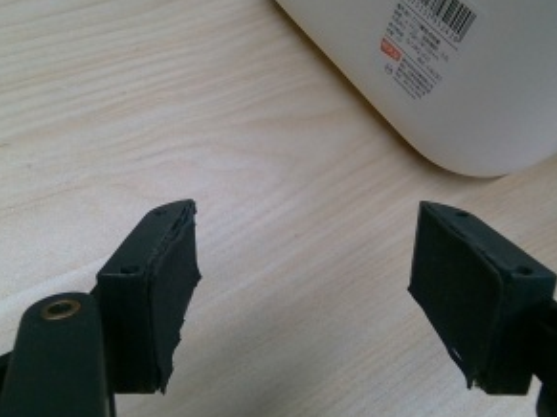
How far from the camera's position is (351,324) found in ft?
0.43

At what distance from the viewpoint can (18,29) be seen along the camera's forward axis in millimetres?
178

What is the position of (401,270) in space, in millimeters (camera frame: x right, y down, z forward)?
(42, 22, 144)

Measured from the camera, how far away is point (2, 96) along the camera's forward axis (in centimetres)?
15.8

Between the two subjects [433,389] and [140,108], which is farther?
[140,108]

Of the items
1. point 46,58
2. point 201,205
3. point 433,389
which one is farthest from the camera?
point 46,58

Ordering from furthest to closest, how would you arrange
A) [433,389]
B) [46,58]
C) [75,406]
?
[46,58], [433,389], [75,406]

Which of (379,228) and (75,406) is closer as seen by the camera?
(75,406)

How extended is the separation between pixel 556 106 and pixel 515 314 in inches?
3.38

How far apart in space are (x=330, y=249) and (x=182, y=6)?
0.14 meters

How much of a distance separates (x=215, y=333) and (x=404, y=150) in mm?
107

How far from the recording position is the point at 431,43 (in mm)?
130

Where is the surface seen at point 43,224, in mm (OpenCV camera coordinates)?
(-77, 5, 134)

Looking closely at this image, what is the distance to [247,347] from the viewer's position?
123 mm

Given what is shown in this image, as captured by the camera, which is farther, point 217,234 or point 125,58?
point 125,58

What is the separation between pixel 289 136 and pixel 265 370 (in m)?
0.09

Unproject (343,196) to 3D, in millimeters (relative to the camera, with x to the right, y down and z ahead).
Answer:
(24, -5, 157)

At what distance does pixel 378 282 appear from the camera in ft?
0.46

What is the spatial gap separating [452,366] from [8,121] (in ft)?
0.58

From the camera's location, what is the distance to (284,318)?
0.13 meters

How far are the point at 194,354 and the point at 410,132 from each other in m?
0.11

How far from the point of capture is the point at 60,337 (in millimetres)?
60

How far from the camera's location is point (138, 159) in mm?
152
